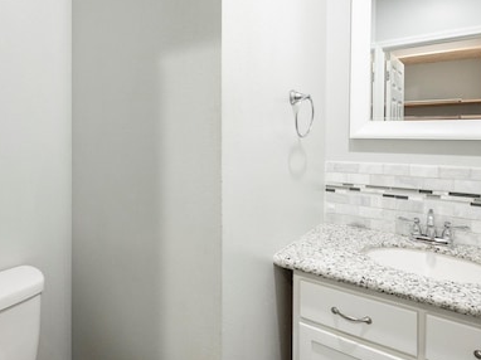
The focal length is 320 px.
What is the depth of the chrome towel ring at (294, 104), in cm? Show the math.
Endpoints: (294, 89), (304, 138)
True span ≈ 20.1 cm
Span in pixels = √((304 − 294)² + (138 − 89)²) = 50 px
Depth = focal length × true span / span in pixels = 320 × 20.1 / 50 = 128.6 cm
